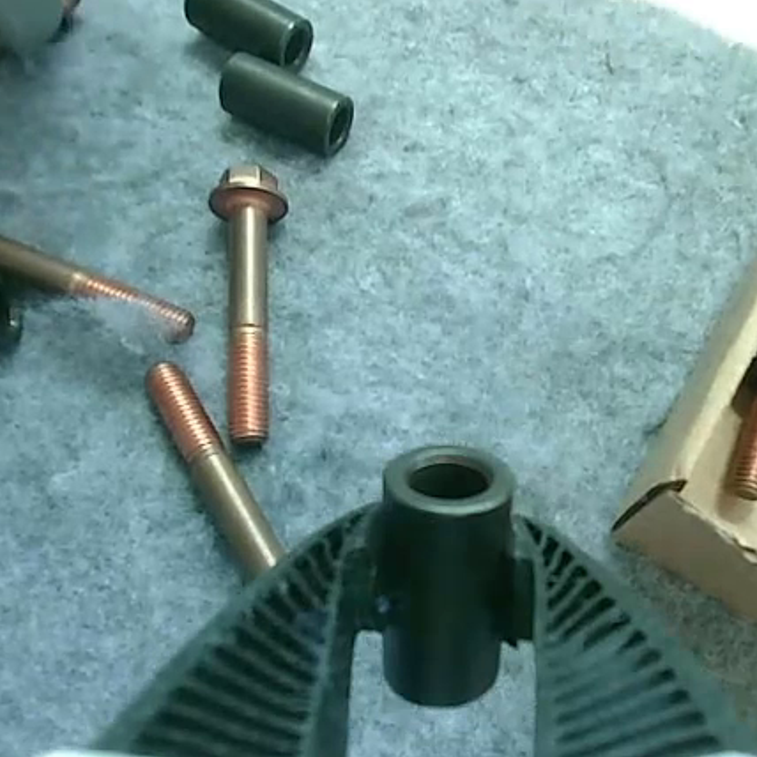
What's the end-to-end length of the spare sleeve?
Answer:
1.5 inches.
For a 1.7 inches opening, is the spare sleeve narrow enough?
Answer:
Yes.
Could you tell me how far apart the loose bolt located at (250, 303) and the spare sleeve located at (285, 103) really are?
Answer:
2.4 inches.
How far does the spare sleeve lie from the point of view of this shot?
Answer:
8.8 inches.
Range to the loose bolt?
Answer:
8.0 inches.
